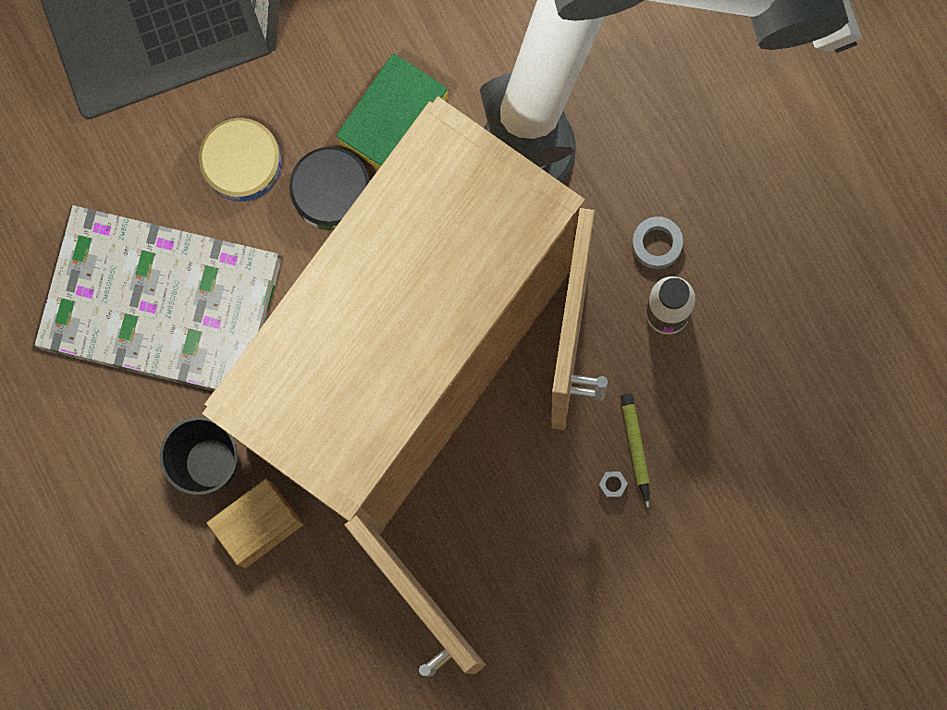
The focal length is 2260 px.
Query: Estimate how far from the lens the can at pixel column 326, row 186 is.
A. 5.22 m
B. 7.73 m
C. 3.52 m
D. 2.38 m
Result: D.
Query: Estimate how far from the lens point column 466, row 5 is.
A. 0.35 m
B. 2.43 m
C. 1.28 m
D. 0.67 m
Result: B.
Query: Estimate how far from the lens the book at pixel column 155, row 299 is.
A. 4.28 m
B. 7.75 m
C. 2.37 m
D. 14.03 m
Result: C.
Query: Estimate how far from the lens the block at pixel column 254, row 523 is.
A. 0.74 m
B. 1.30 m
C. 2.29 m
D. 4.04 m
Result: C.
